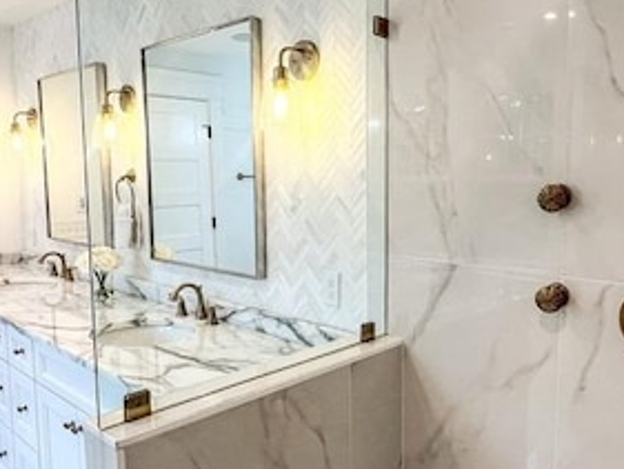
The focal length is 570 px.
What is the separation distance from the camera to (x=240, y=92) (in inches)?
83.3

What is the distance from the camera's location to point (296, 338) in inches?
78.3

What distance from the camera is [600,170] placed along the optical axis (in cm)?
126

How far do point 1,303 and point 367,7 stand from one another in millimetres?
2265

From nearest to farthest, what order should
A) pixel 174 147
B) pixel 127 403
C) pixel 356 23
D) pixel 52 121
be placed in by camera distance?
pixel 127 403 < pixel 356 23 < pixel 174 147 < pixel 52 121

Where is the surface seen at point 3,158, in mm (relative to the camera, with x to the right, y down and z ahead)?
(-2042, -510, 4104)

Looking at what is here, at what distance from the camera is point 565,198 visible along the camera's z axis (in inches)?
50.9

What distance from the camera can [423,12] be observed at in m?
1.60

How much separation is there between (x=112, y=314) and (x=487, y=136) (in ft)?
4.37

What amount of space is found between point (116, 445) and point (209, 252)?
3.74 ft

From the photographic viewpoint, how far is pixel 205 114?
2144 millimetres

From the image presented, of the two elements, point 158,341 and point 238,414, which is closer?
point 238,414

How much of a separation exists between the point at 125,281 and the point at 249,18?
1047 mm

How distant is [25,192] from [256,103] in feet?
8.67

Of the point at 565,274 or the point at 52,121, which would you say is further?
the point at 52,121

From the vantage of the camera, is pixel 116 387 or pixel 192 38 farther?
pixel 192 38

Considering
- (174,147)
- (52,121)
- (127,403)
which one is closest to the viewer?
(127,403)

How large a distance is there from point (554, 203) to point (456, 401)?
2.12ft

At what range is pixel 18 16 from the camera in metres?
3.82

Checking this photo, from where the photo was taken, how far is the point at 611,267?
1.26 m

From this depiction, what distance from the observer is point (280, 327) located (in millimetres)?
2090

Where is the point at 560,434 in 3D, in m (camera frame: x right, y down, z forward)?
(0.63, 0.50, 1.38)

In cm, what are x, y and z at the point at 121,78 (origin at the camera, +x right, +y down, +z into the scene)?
(-67, -56, 213)
